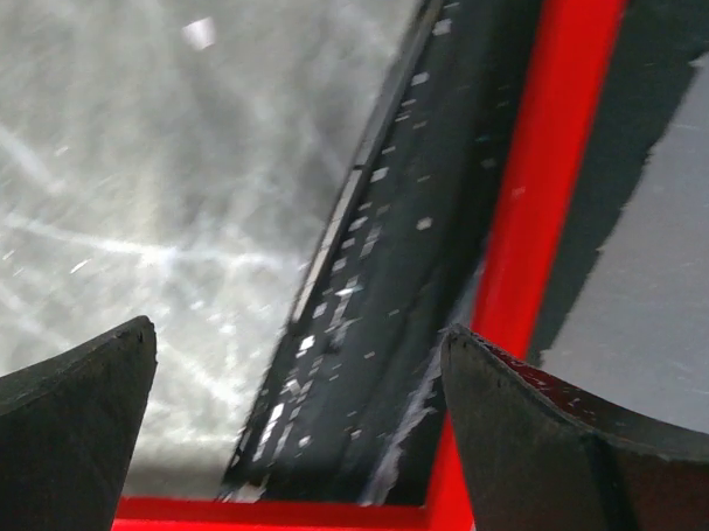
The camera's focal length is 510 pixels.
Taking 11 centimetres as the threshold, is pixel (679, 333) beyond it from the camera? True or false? true
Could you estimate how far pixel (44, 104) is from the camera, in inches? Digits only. 7.0
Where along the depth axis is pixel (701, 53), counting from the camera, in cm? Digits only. 22.4
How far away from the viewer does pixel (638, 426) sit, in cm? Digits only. 7.8
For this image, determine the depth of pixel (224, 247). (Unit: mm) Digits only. 208
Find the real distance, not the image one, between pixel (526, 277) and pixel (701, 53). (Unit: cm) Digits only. 12.7
